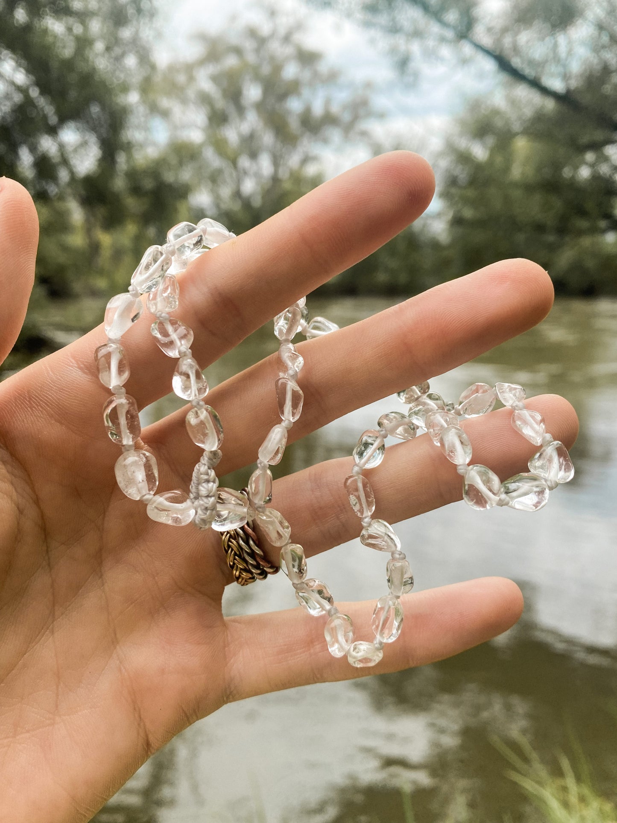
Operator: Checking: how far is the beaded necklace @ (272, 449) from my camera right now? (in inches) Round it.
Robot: I'd say 7 in.
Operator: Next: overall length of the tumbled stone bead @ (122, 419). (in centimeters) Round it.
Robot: About 1 cm.
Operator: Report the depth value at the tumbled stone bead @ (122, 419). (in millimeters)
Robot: It's roughly 162 mm from the lens.
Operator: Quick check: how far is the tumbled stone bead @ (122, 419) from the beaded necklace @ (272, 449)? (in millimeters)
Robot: 32 mm
